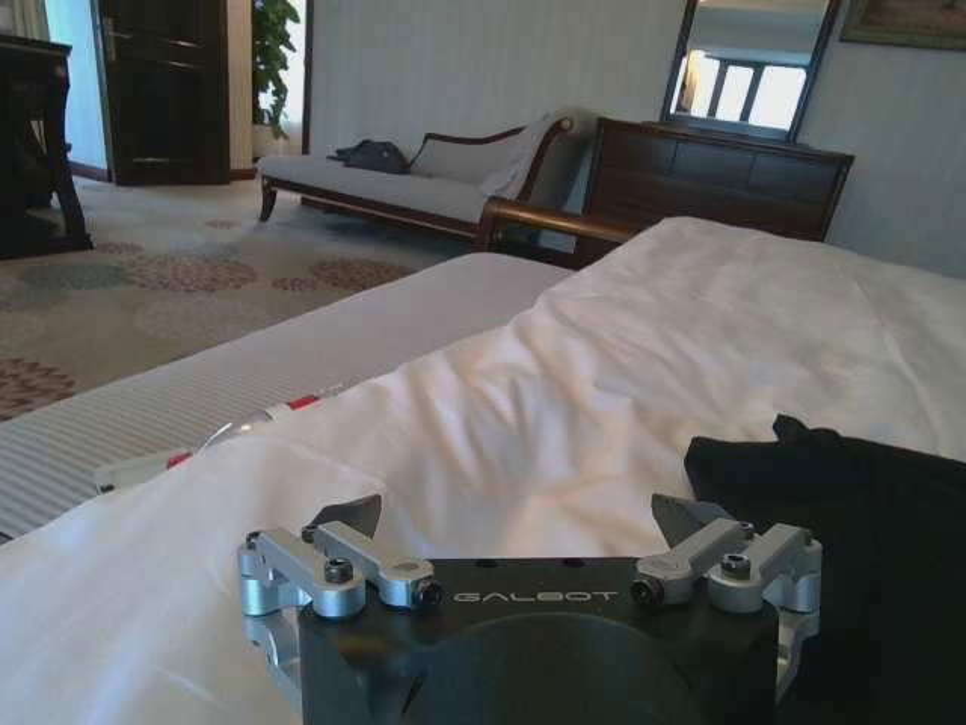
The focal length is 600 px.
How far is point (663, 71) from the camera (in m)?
3.007
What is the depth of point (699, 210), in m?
2.759
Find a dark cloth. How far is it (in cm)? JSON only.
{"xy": [883, 506], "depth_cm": 28.3}
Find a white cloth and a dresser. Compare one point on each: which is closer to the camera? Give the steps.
White cloth: pixel (524, 441), depth ≈ 38.8 cm
Dresser: pixel (655, 172), depth ≈ 277.7 cm
Compare the depths: 38.8 < 277.7
Answer: white cloth
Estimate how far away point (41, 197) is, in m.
2.589
